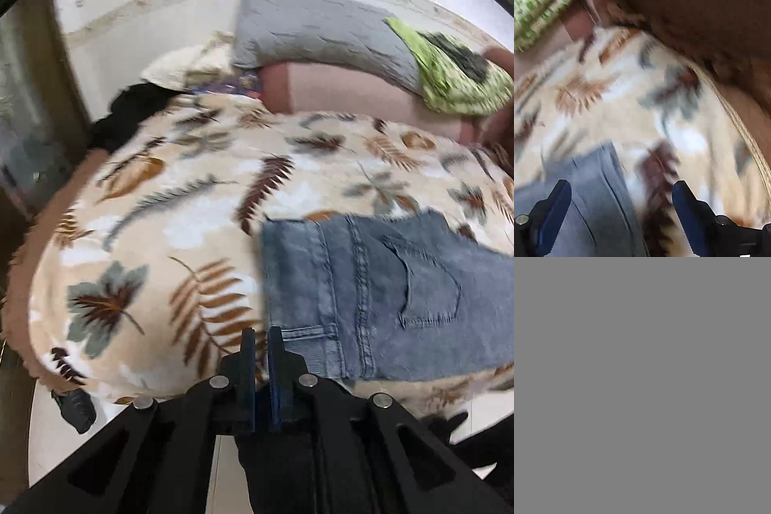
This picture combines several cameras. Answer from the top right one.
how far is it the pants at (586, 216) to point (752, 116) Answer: approx 26.2 centimetres
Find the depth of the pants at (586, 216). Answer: I'd estimate 21.2 centimetres.
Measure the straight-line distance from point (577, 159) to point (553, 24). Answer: Estimated: 56.4 centimetres.
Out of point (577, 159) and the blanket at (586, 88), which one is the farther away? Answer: The blanket at (586, 88), by depth.
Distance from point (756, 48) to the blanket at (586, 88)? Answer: Looks like 35.1 centimetres.
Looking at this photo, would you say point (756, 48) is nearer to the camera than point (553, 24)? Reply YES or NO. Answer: YES
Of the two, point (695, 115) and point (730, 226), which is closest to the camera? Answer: It's point (730, 226).
